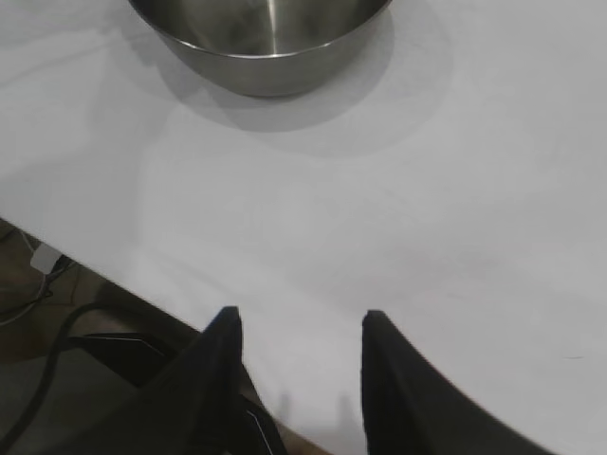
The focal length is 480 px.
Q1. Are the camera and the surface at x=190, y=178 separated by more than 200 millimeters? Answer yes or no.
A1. yes

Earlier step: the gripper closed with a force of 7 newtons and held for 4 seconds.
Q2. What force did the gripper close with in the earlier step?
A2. The gripper closed with a force of 7 newtons.

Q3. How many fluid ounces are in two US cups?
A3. Two US cups hold 16 US fluid ounces.

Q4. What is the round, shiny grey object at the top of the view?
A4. A metal bowl

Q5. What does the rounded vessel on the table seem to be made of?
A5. Stainless steel or similar metal

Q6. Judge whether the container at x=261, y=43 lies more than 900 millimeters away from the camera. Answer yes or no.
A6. no

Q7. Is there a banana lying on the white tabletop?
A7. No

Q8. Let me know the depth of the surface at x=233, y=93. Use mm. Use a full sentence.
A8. The distance between the lens and the surface at x=233, y=93 is 336 millimeters.

